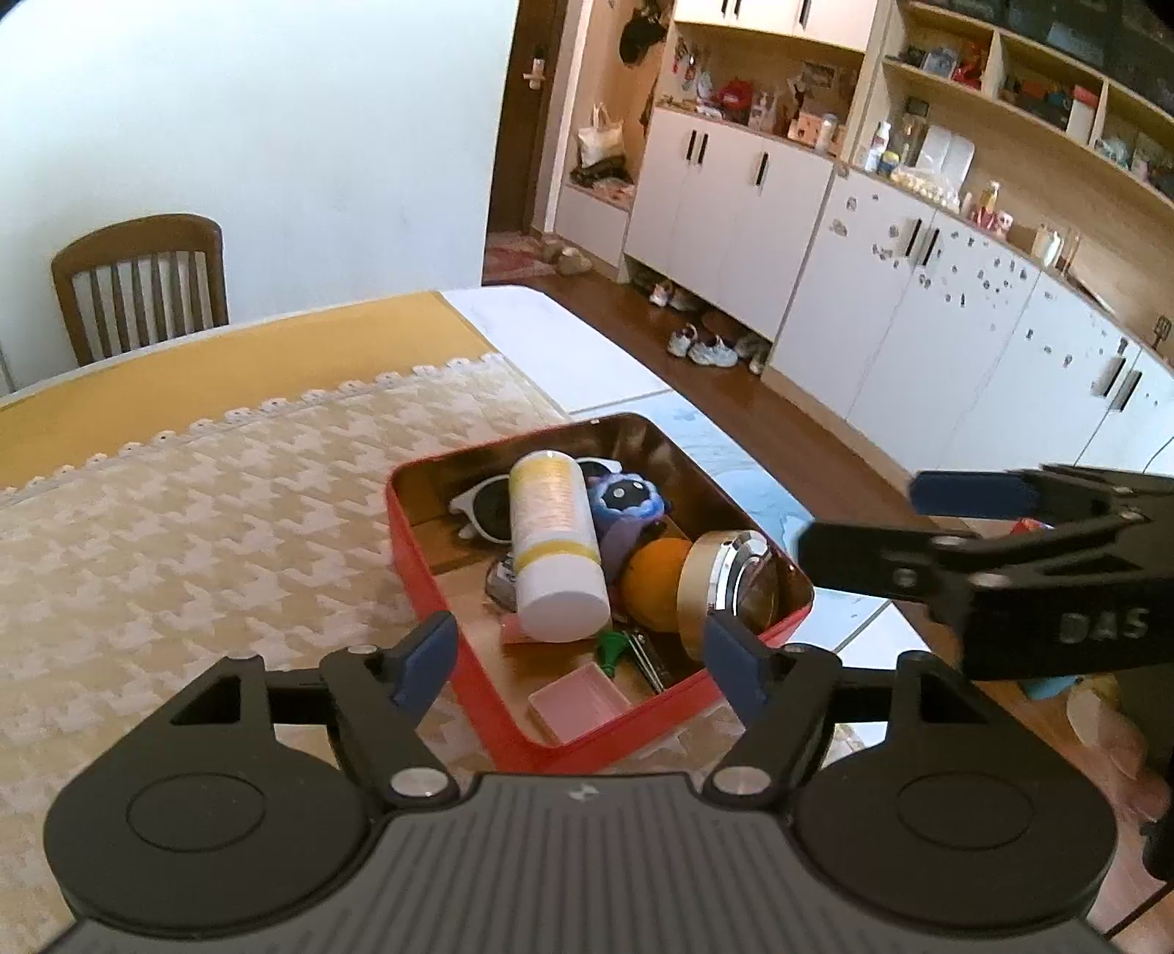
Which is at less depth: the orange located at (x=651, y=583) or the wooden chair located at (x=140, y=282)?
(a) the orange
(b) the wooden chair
a

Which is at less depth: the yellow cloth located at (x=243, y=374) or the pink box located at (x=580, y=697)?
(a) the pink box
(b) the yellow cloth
a

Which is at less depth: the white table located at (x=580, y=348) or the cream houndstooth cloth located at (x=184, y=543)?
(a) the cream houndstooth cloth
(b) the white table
a

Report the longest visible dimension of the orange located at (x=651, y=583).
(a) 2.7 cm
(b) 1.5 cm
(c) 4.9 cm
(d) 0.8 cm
c

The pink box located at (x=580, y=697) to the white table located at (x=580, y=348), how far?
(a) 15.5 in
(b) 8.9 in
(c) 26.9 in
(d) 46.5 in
a

